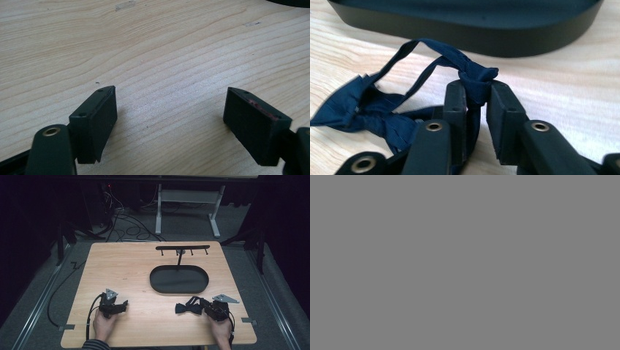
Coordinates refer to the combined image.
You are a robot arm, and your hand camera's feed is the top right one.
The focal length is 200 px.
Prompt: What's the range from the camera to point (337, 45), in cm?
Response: 19.7 centimeters

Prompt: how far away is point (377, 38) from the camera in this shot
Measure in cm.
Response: 19.5 centimeters

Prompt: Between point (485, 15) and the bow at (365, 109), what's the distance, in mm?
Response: 133 millimeters

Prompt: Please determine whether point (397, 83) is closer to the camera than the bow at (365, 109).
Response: no

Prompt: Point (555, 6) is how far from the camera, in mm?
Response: 182 millimeters

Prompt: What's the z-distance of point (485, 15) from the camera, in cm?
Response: 18.8 centimeters

